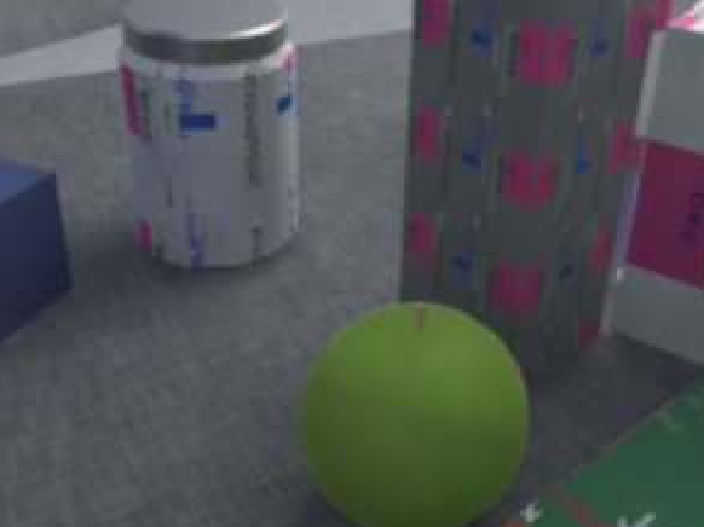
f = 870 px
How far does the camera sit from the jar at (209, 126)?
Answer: 41.0 centimeters
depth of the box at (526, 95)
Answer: 31.1 centimeters
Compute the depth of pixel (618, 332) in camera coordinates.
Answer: 41.5 centimeters
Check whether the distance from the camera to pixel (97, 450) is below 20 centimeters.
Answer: no
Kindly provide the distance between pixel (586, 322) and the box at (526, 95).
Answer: 13.6 centimeters
